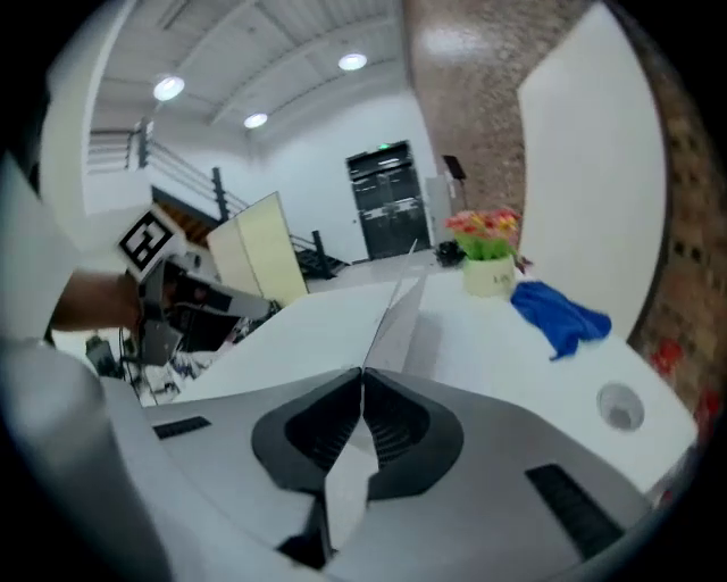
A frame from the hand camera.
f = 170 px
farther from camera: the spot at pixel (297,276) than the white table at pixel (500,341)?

yep

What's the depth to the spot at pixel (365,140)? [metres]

4.101

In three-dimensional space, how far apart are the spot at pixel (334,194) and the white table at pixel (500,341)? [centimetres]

565.1

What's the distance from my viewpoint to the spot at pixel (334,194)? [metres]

4.904

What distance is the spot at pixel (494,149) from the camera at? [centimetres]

118.0

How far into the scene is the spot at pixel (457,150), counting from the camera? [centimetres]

214.6

